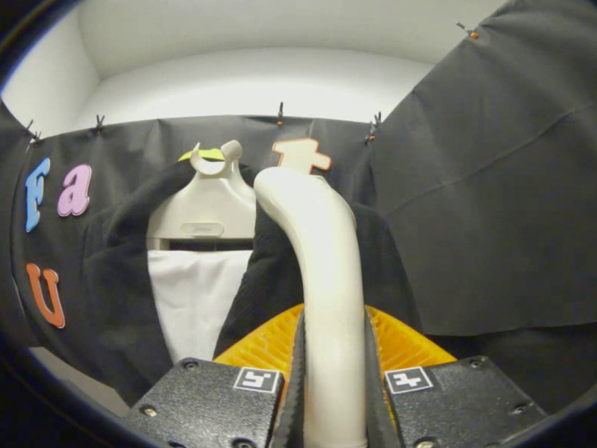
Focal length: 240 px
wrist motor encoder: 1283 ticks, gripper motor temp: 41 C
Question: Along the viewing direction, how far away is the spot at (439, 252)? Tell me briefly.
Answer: It's 485 millimetres away.

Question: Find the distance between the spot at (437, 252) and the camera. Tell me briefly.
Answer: 491 millimetres or so.

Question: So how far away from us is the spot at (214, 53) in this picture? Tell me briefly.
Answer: Estimated at 1134 millimetres.

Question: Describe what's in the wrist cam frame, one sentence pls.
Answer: A gripper with orange fingers and black-and-white markers has a long curved off-white object between its jaws, in front of black sheeting with colorful letters and a dark garment with a white panel on a pale hanger.

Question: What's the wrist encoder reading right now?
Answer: The wrist motor encoder reads 1283 ticks.

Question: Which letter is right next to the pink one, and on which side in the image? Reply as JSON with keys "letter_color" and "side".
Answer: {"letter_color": "blue", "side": "left"}

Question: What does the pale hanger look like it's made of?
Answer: Off-white plastic, by the look.

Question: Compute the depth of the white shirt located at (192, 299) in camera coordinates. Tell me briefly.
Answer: About 210 millimetres.

